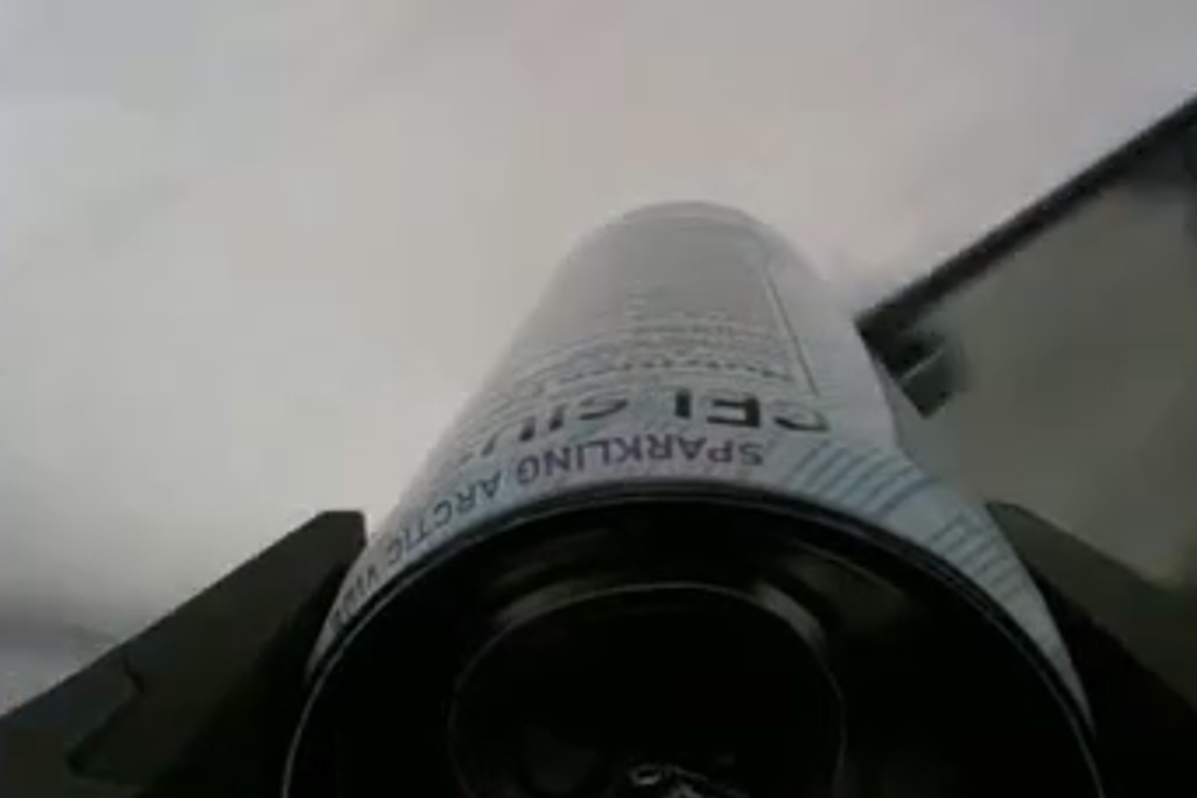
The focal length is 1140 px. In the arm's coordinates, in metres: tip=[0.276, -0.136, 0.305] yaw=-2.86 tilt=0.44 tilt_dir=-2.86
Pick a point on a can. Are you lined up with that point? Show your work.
Can: pixel (694, 561)
Going straight down, the gripper lands at: (154, 135)
Error right in the image ≈ -0.015 m, after correcting for the viewing angle (in raw pixels, the point is right of the landing spot)
Error up in the image ≈ 0.021 m, after correcting for the viewing angle (in raw pixels, the point is below the landing spot)
Image right, in the arm's axes = (cos(yaw), sin(yaw)) = (cos(-2.86), sin(-2.86)) = (-0.961, -0.278)
Image up, in the arm's axes = (-sin(yaw), cos(yaw)) = (0.278, -0.961)
Move = error right × image right + error up × image up = -0.015 × (-0.961, -0.278) + 0.021 × (0.278, -0.961) = (0.020, -0.016) m
Target = tip + move = (0.276, -0.136) + (0.020, -0.016) = (0.296, -0.152) m
Length of the move = √(0.020² + (-0.016)²) = 0.026 m
Lined up (within 0.02 m)? 0.026 ≥ 0.02, so no
